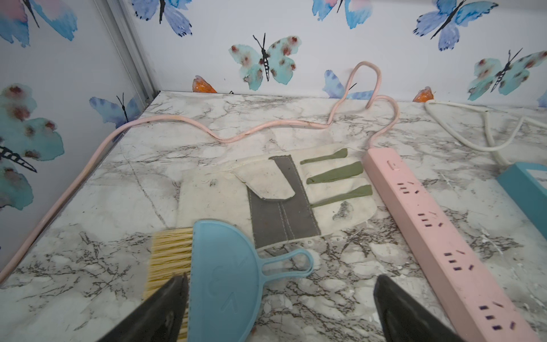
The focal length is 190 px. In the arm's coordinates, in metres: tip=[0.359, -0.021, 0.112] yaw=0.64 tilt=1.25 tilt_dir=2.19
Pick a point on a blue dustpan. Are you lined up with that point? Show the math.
Blue dustpan: pixel (225, 281)
Where the gripper would land, going straight down: (269, 323)
Error right in the picture: about -0.042 m
Error up in the picture: about 0.029 m
Picture right, in the arm's axes = (cos(yaw), sin(yaw)) = (cos(0.64), sin(0.64)) = (0.802, 0.597)
Picture up, in the arm's axes = (-sin(yaw), cos(yaw)) = (-0.597, 0.802)
Move = error right * picture right + error up * picture up = -0.042 * (0.802, 0.597) + 0.029 * (-0.597, 0.802) = (-0.051, -0.002) m
Target = tip + move = (0.359, -0.021) + (-0.051, -0.002) = (0.308, -0.023) m
Distance to move = sqrt((-0.051)^2 + (-0.002)^2) = 0.051 m
Lined up (within 0.02 m)? 0.051 >= 0.02, so no
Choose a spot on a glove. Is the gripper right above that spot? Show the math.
Glove: pixel (275, 195)
Where the gripper would land, going straight down: (269, 323)
Error right in the picture: about 0.004 m
Error up in the picture: about 0.123 m
Picture right, in the arm's axes = (cos(yaw), sin(yaw)) = (cos(0.64), sin(0.64)) = (0.802, 0.597)
Picture up, in the arm's axes = (-sin(yaw), cos(yaw)) = (-0.597, 0.802)
Move = error right * picture right + error up * picture up = 0.004 * (0.802, 0.597) + 0.123 * (-0.597, 0.802) = (-0.070, 0.101) m
Target = tip + move = (0.359, -0.021) + (-0.070, 0.101) = (0.289, 0.080) m
Distance to move = sqrt((-0.070)^2 + 0.101^2) = 0.123 m
Lined up (within 0.02 m)? 0.123 >= 0.02, so no
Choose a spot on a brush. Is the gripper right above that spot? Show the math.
Brush: pixel (168, 257)
Where the gripper would land, going straight down: (269, 323)
Error right in the picture: about -0.098 m
Error up in the picture: about 0.046 m
Picture right, in the arm's axes = (cos(yaw), sin(yaw)) = (cos(0.64), sin(0.64)) = (0.802, 0.597)
Picture up, in the arm's axes = (-sin(yaw), cos(yaw)) = (-0.597, 0.802)
Move = error right * picture right + error up * picture up = -0.098 * (0.802, 0.597) + 0.046 * (-0.597, 0.802) = (-0.106, -0.022) m
Target = tip + move = (0.359, -0.021) + (-0.106, -0.022) = (0.253, -0.043) m
Distance to move = sqrt((-0.106)^2 + (-0.022)^2) = 0.108 m
Lined up (within 0.02 m)? 0.108 >= 0.02, so no
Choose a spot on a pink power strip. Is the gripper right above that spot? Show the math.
Pink power strip: pixel (438, 236)
Where the gripper would land, going straight down: (269, 323)
Error right in the picture: about 0.171 m
Error up in the picture: about 0.064 m
Picture right, in the arm's axes = (cos(yaw), sin(yaw)) = (cos(0.64), sin(0.64)) = (0.802, 0.597)
Picture up, in the arm's axes = (-sin(yaw), cos(yaw)) = (-0.597, 0.802)
Move = error right * picture right + error up * picture up = 0.171 * (0.802, 0.597) + 0.064 * (-0.597, 0.802) = (0.099, 0.153) m
Target = tip + move = (0.359, -0.021) + (0.099, 0.153) = (0.458, 0.132) m
Distance to move = sqrt(0.099^2 + 0.153^2) = 0.182 m
Lined up (within 0.02 m)? 0.182 >= 0.02, so no
